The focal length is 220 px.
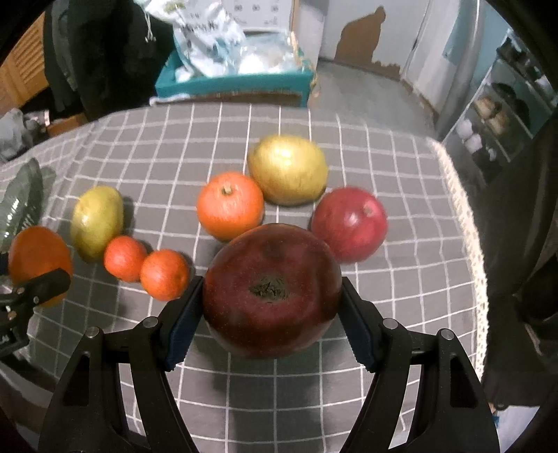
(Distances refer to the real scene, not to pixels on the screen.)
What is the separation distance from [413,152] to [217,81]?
38.4 cm

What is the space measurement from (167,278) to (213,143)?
177 mm

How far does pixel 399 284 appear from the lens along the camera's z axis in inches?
7.53

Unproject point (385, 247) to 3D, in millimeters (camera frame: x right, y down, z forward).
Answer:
(127, 24, 210)

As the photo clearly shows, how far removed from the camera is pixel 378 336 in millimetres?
64

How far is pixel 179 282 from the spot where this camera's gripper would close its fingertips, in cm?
8.2

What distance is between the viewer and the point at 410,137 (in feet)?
0.826

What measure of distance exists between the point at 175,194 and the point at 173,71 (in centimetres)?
44.1

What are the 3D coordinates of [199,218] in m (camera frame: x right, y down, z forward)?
(-0.063, -0.006, 0.185)

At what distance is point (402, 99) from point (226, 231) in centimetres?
151.9

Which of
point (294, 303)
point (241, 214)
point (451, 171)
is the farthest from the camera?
point (451, 171)

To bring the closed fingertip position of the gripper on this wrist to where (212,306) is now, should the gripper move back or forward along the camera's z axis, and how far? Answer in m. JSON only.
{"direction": "back", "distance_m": 0.042}

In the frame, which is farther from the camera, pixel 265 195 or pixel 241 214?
pixel 265 195

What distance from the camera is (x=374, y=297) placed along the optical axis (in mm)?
188

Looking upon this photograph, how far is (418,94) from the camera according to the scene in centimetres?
108.4

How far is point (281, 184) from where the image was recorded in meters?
0.186

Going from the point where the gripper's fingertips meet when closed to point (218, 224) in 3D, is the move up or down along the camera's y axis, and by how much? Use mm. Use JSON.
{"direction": "up", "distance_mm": 38}

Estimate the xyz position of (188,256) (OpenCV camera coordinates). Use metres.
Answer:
(-0.080, 0.031, 0.200)

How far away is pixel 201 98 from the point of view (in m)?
0.389

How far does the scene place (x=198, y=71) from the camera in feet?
1.277

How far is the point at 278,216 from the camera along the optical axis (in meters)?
0.226

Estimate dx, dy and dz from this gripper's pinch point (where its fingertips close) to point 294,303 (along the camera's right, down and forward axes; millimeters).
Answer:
(8, -7, -51)

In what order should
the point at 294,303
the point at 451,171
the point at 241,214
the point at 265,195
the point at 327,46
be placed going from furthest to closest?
the point at 327,46 > the point at 451,171 > the point at 265,195 > the point at 241,214 > the point at 294,303

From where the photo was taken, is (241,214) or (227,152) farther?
(227,152)

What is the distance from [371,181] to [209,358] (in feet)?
0.864

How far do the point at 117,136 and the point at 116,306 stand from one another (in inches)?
9.47

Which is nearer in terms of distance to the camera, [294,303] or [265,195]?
[294,303]
